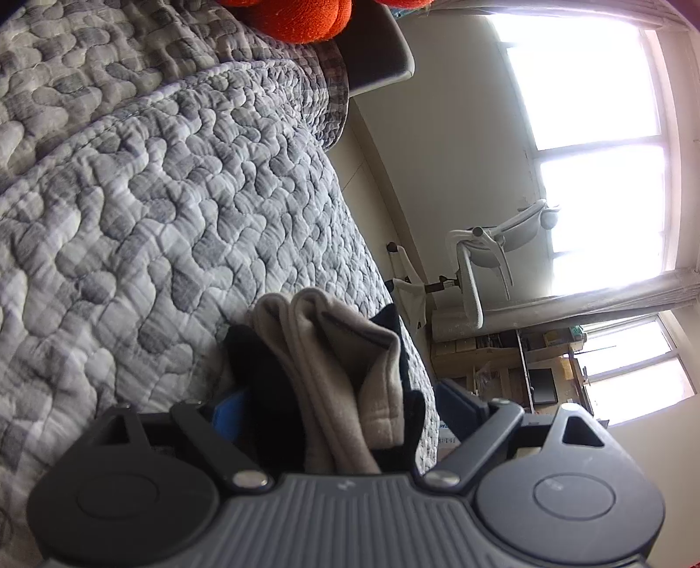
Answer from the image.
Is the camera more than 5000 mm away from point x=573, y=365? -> no
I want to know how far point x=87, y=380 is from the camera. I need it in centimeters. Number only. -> 8.6
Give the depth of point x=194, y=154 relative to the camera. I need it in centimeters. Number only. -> 15.1
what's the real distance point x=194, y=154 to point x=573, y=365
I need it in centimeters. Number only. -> 285.4
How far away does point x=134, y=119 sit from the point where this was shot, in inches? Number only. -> 4.6
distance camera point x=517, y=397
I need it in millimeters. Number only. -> 2113
